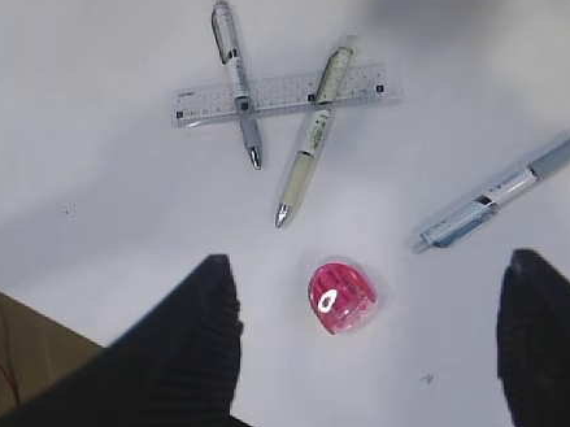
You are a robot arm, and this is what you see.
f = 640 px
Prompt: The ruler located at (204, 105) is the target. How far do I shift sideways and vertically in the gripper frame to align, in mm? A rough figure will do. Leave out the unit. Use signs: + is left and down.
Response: (+112, +102)

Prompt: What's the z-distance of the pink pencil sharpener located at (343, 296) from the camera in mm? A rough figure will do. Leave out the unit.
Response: 406

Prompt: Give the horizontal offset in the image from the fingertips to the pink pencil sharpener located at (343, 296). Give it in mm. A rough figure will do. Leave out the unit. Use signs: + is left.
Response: +9

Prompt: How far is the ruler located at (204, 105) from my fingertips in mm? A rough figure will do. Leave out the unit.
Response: 375

